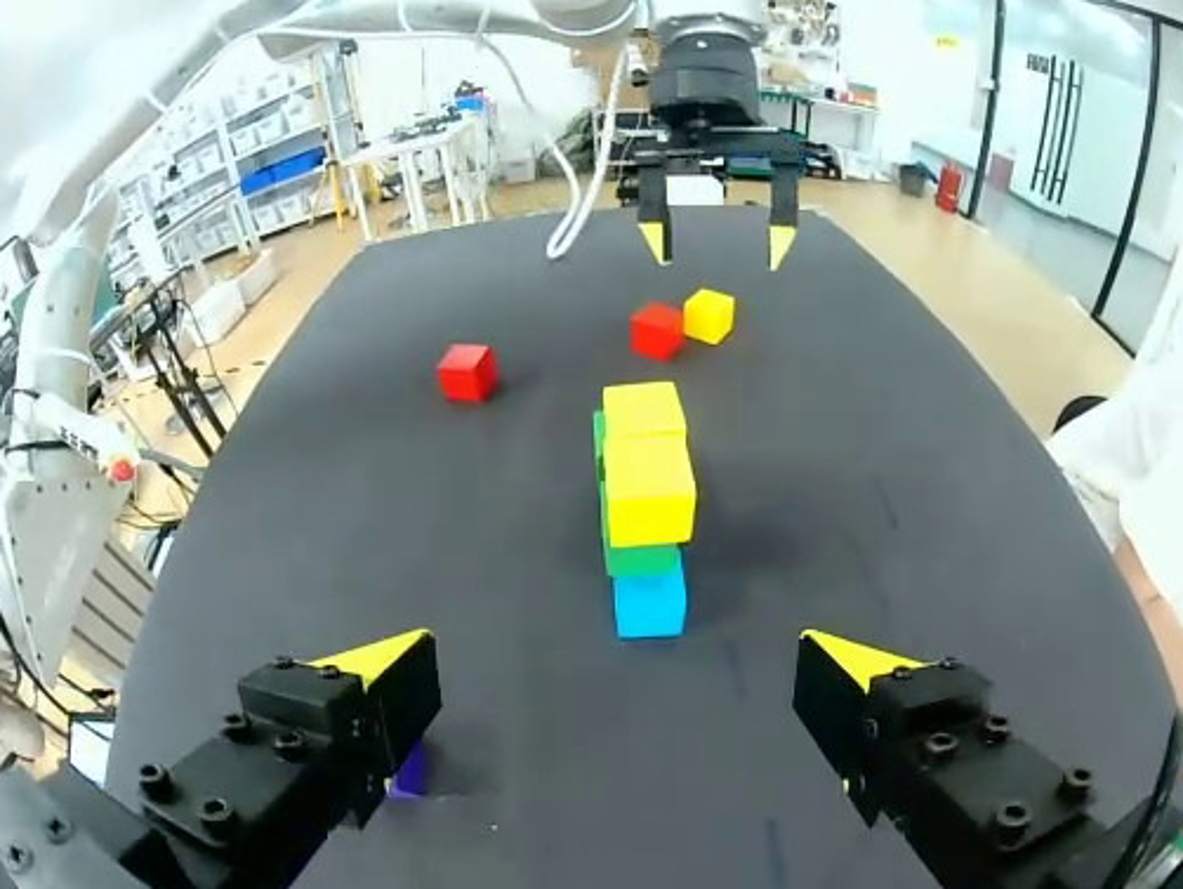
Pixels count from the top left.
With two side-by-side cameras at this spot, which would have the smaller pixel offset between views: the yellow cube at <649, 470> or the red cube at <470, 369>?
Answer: The red cube.
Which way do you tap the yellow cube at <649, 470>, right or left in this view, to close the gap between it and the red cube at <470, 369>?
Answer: Left.
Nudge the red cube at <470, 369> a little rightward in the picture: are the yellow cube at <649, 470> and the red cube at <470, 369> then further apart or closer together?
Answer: Closer together.
